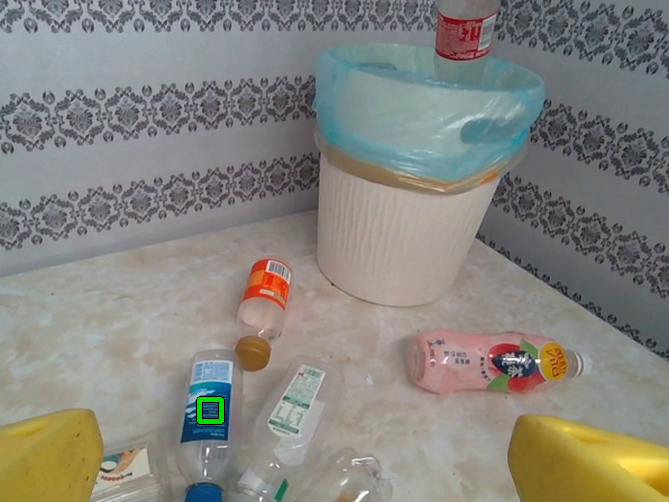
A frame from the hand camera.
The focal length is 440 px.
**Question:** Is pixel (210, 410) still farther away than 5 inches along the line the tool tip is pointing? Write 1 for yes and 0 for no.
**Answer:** 1

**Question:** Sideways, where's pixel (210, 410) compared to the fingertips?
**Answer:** I'd say 3.4 inches left.

